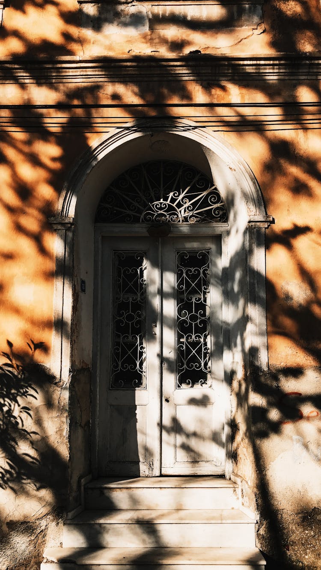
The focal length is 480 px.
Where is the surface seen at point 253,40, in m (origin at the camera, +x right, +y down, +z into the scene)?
(0.93, -2.46, 4.85)

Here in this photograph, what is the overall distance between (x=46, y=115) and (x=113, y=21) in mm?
1199

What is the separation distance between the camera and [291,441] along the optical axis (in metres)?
4.37

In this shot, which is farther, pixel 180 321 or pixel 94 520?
pixel 180 321

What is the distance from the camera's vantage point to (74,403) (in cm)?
458

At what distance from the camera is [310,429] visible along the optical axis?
14.4ft

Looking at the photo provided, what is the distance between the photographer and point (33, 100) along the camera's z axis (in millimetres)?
4871

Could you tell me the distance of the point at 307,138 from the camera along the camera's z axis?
4777mm

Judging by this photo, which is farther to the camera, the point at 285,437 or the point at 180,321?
the point at 180,321

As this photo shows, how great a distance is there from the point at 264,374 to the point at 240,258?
1.15m

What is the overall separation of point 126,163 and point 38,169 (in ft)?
3.17

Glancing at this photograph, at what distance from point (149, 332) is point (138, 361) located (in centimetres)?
33

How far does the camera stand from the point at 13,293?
15.3ft

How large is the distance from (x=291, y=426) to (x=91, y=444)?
2001 millimetres

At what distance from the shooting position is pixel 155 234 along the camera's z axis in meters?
5.22

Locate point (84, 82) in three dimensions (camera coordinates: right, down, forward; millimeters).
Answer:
(-762, -2036, 4852)

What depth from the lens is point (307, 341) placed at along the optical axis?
14.9ft

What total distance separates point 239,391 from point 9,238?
8.87 feet

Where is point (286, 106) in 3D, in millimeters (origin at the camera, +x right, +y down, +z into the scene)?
(1246, -1770, 4793)

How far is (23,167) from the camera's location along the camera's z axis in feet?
15.8
